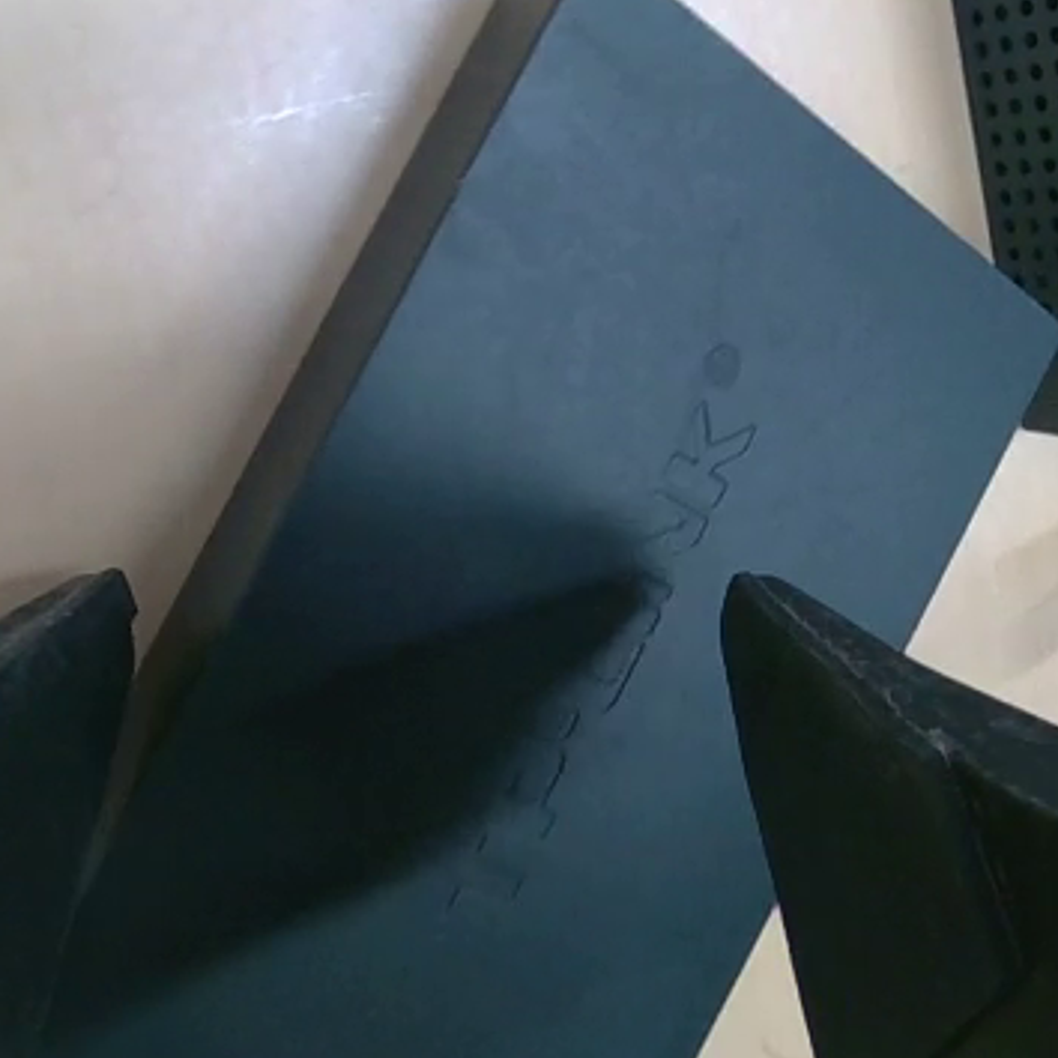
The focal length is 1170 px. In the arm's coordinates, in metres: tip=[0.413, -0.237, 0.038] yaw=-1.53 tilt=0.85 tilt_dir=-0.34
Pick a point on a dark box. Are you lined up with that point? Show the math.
Dark box: pixel (425, 907)
Spot straight below the gripper: (425, 595)
Gap right in the picture ≈ 0.000 m
Gap up in the picture ≈ -0.042 m
Picture right, in the arm's axes = (cos(yaw), sin(yaw)) = (cos(-1.53), sin(-1.53)) = (0.041, -0.999)
Picture up, in the arm's axes = (-sin(yaw), cos(yaw)) = (0.999, 0.041)
Move = gap right * picture right + gap up * picture up = 0.000 * (0.041, -0.999) + (-0.042) * (0.999, 0.041) = (-0.042, -0.002) m
Goal = tip + move = (0.413, -0.237) + (-0.042, -0.002) = (0.371, -0.239) m
Distance to move = sqrt((-0.042)^2 + (-0.002)^2) = 0.042 m
Lined up (within 0.02 m)? 0.042 >= 0.02, so no
